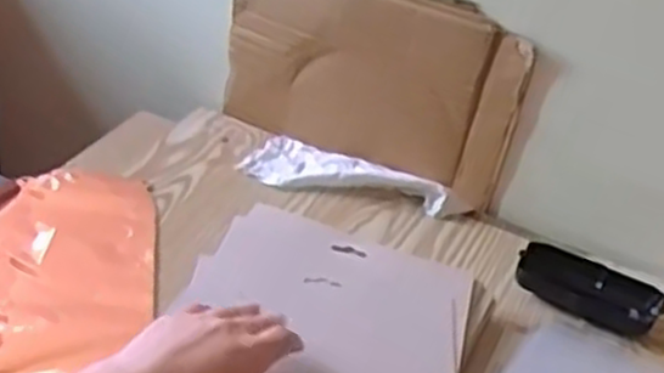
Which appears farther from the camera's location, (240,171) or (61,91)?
(61,91)

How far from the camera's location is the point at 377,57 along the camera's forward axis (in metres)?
0.833

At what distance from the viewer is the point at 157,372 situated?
1.516 feet

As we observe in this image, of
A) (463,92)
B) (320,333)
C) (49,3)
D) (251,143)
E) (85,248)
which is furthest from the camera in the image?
(49,3)

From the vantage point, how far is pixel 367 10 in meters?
0.808

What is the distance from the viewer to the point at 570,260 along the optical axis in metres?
0.768

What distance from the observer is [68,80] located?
3.802 feet

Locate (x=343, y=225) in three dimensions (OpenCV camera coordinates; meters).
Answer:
(0.009, 0.035, 0.814)

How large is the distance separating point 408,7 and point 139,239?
0.989 feet

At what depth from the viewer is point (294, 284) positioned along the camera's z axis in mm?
678

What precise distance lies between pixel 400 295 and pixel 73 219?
0.281 metres

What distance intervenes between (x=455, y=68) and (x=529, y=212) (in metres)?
0.146

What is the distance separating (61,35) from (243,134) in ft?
1.237

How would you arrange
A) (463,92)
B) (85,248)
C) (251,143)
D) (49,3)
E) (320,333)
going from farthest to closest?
1. (49,3)
2. (251,143)
3. (463,92)
4. (85,248)
5. (320,333)

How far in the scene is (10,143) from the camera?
114.9 cm

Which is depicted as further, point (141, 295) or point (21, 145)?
point (21, 145)

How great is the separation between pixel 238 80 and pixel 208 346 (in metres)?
0.458

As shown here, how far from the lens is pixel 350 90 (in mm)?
864

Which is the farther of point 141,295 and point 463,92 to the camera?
point 463,92

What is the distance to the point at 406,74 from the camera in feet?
2.719

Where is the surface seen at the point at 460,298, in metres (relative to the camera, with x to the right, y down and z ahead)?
(0.094, 0.084, 0.694)

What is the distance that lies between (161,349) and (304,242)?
0.803ft

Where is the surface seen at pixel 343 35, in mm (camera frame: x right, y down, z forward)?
(9, -134, 828)
